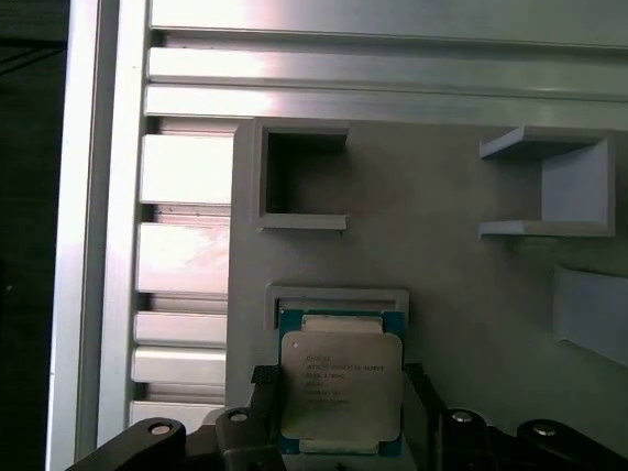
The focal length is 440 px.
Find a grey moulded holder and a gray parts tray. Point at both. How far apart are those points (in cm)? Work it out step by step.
Grey moulded holder: pixel (572, 200), depth: about 16.7 cm
Gray parts tray: pixel (614, 316), depth: about 15.3 cm
Gap across the image: about 4.2 cm
Depth gap = 16.7 - 15.3 = 1.4 cm
Straight-line distance = sqrt(gap across the image^2 + depth gap^2) = sqrt(4.2^2 + 1.4^2) = 4.4 cm
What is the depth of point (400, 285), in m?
0.188
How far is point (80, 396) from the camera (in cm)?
19.3
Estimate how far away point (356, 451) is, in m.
0.154
